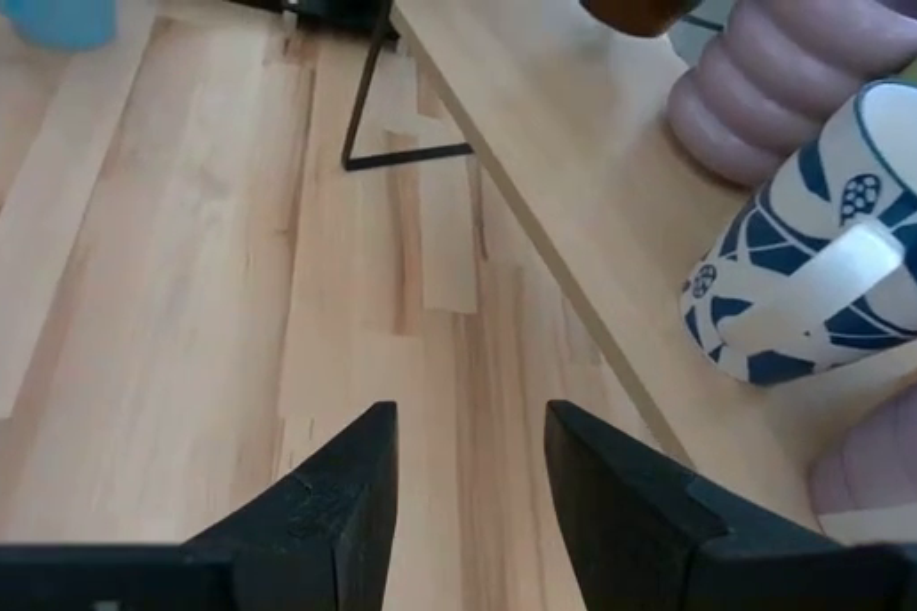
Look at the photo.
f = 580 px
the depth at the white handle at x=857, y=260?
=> 17.3 cm
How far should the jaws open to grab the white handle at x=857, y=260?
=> 1.8 cm
